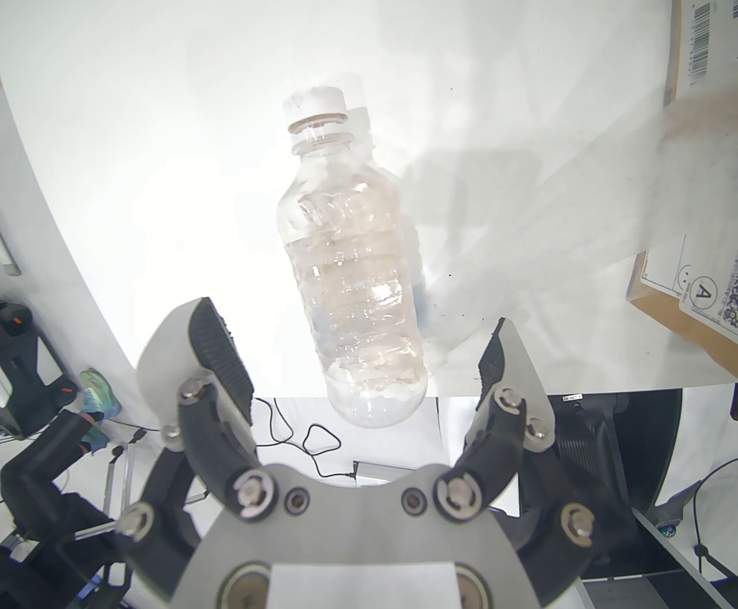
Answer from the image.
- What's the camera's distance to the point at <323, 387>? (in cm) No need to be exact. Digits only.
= 24
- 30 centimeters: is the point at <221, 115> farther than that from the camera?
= no
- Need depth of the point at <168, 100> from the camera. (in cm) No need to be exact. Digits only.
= 17
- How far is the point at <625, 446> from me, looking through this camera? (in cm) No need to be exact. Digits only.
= 57
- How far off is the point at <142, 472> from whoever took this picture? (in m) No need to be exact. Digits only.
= 1.51
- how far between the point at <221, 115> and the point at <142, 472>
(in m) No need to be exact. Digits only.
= 2.08
